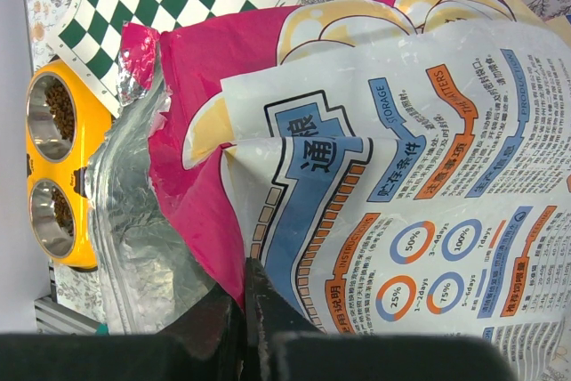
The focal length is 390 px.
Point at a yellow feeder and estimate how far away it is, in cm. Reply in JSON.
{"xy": [58, 155], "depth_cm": 62.6}
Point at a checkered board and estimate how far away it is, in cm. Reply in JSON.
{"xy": [84, 40], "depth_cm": 58.9}
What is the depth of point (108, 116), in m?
0.585
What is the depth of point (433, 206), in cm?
18.5
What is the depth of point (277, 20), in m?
0.171
